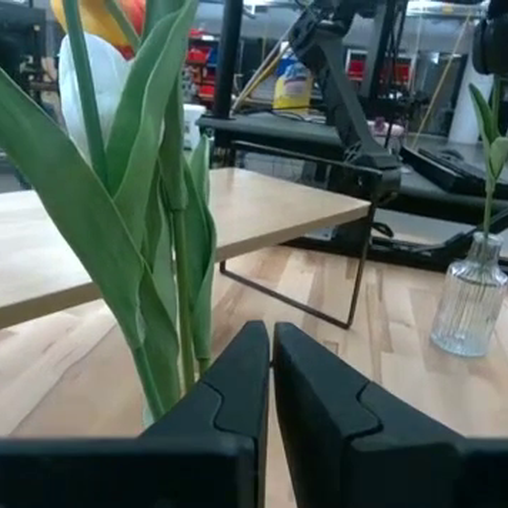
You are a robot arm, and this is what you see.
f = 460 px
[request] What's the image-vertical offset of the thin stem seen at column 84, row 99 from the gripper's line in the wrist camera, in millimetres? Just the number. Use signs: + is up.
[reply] +54
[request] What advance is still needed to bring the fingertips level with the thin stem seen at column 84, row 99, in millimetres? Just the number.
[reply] 37
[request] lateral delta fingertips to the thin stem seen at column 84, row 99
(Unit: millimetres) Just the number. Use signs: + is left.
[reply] +50
